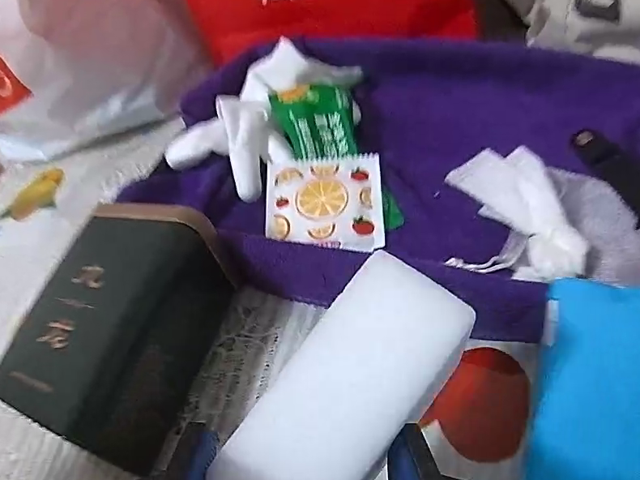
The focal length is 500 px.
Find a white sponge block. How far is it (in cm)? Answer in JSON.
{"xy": [383, 348], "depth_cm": 10.7}
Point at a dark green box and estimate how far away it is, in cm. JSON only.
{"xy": [104, 359], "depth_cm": 19.5}
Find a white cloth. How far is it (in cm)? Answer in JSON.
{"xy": [514, 187], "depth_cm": 23.5}
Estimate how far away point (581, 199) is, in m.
0.23
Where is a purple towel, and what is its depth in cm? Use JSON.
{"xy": [437, 103], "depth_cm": 32.0}
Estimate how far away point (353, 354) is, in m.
0.11
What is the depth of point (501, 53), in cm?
29.4
